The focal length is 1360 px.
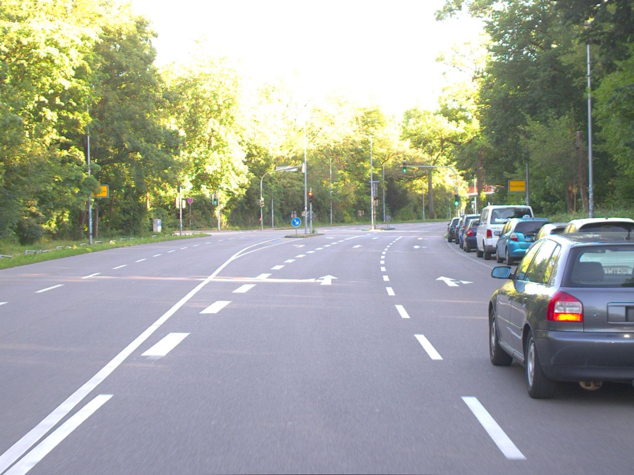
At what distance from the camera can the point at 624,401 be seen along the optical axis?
11.0 m

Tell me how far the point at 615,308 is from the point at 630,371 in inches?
19.3

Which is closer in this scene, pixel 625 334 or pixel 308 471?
pixel 308 471

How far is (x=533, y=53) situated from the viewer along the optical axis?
7208cm

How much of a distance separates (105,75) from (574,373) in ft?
213

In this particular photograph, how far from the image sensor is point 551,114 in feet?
242

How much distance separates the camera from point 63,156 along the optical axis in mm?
69265

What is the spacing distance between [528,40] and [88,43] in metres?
23.0

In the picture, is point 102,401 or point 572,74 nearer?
point 102,401

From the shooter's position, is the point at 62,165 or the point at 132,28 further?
the point at 132,28

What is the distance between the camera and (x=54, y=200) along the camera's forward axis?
68112 millimetres

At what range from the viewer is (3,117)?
45503mm

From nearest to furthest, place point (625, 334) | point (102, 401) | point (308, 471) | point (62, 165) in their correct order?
point (308, 471), point (625, 334), point (102, 401), point (62, 165)

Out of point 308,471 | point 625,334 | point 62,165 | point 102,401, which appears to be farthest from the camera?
point 62,165

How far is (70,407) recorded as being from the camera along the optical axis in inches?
416

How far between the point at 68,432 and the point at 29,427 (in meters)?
0.36

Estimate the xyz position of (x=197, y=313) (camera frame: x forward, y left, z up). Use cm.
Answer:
(2009, 177, -112)

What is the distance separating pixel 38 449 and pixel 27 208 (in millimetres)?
51544

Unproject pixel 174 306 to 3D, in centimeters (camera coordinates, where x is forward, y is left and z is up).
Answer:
(2179, 228, -110)

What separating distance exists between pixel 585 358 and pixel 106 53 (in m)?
62.6

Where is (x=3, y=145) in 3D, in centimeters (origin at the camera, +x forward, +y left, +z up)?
(4820, 1112, 327)

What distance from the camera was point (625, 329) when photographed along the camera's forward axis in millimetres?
10092

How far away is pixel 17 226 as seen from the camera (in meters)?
56.8
